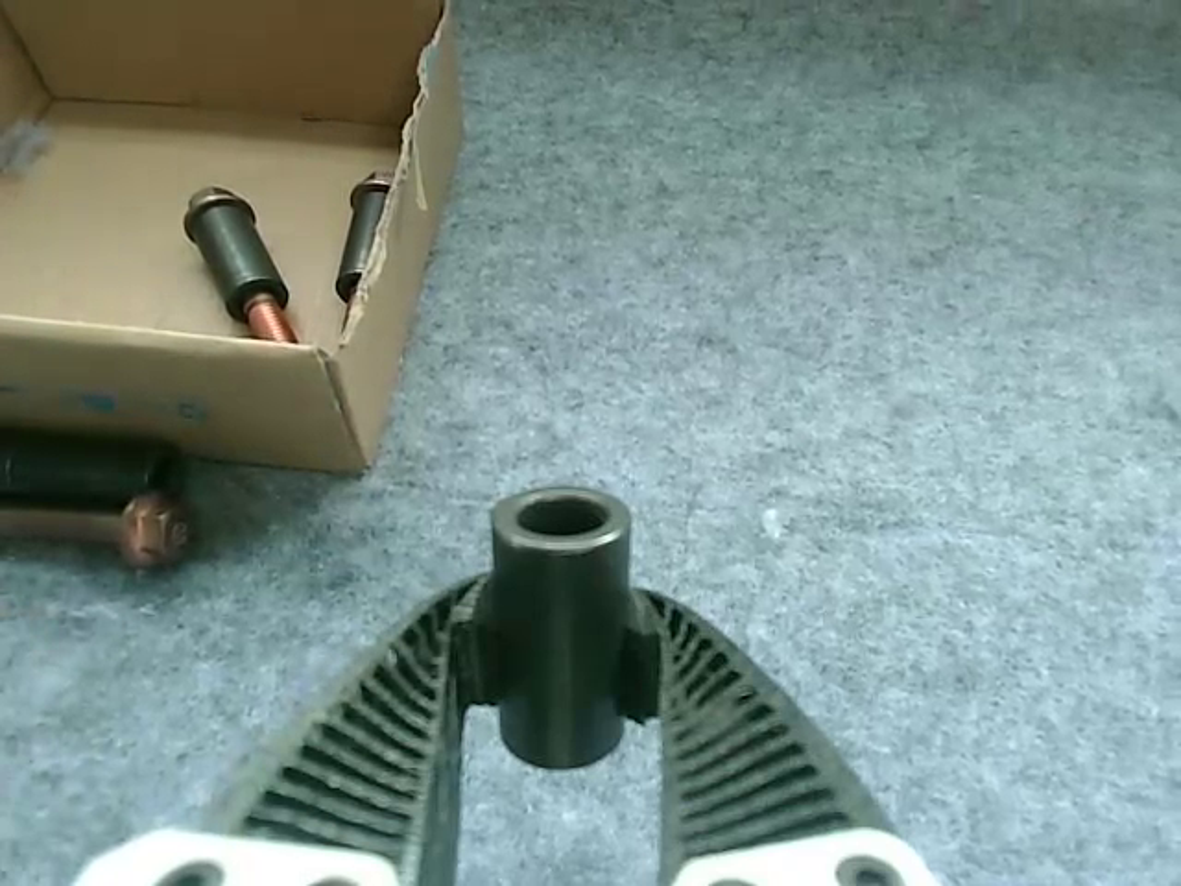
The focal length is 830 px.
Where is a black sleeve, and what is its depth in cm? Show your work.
Pixel: (558, 646)
Endpoints: (554, 488), (554, 768)
Apparent size = 768 - 488 = 280 px
True size ~ 3.8 cm
Distance = focal length * true size / apparent size = 830 * 3.8 / 280 = 11.3 cm
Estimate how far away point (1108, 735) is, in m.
0.19
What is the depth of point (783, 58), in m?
0.34
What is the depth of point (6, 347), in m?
0.19
